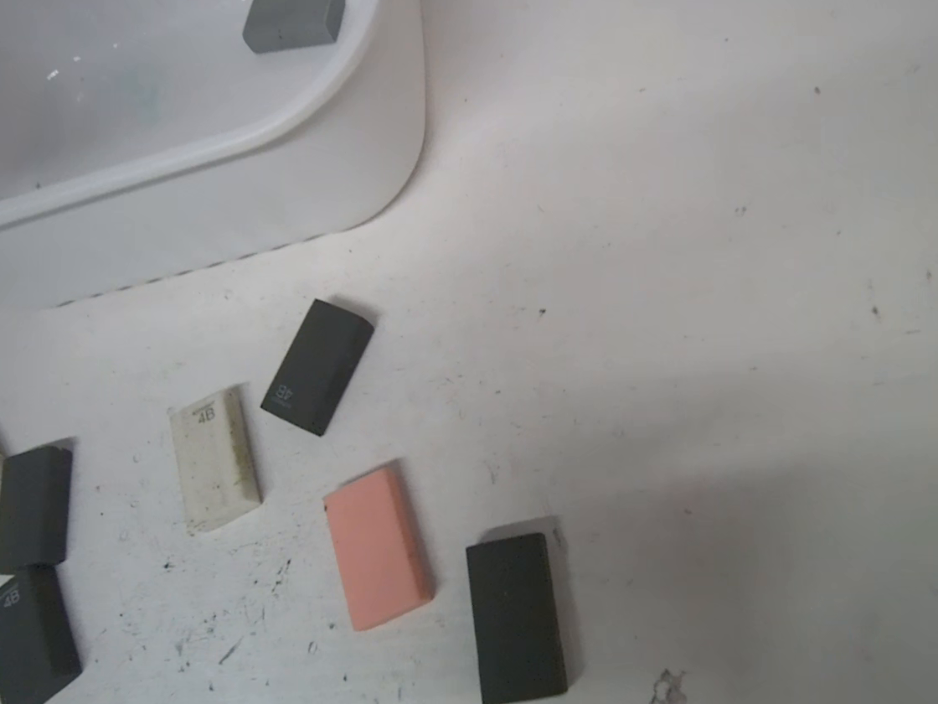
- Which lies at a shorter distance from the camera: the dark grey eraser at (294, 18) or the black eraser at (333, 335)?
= black eraser
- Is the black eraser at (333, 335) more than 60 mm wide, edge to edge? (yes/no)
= No
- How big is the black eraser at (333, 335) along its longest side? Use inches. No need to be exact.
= 2
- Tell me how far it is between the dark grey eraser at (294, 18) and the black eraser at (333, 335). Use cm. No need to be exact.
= 16
